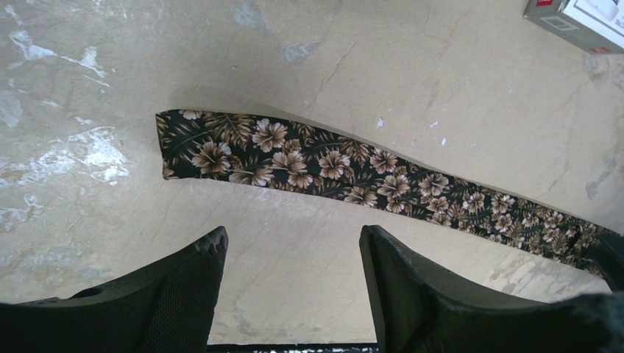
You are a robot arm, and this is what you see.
1. Would a 9 centimeters advance along the gripper axis move the fingertips beyond the level of the small box @ (586, 21)?
(1) Yes
(2) No
(2) No
2. Looking through the camera, how would the small box @ (586, 21) have to move, left/right, up/down and forward/back, to end up at the cloth @ (258, 151)?
(1) 25.1 centimeters right, 10.7 centimeters up, 4.3 centimeters back
(2) 25.1 centimeters right, 10.7 centimeters down, 4.3 centimeters back
(3) 25.1 centimeters left, 10.7 centimeters up, 4.3 centimeters back
(4) 25.1 centimeters left, 10.7 centimeters down, 4.3 centimeters back
(4) 25.1 centimeters left, 10.7 centimeters down, 4.3 centimeters back
